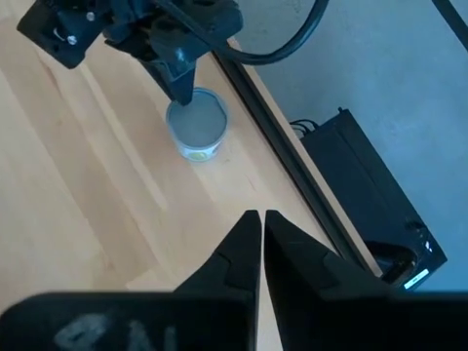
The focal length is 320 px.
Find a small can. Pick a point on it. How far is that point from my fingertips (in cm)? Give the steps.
Where the fingertips would meet: pixel (255, 228), depth ≈ 10.9 cm
Small can: pixel (197, 121), depth ≈ 32.7 cm
Forward = object depth - fingertip depth = 32.7 - 10.9 = 21.8 cm
Right of the fingertips ≈ -3.8 cm
Down from the fingertips ≈ -7.3 cm
Total distance = √(forward² + right² + down²) = √(21.8² + (-3.8)² + (-7.3)²) = 23.3 cm
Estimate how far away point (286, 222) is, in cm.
9.4
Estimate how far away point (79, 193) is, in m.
0.386
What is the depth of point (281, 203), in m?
0.404
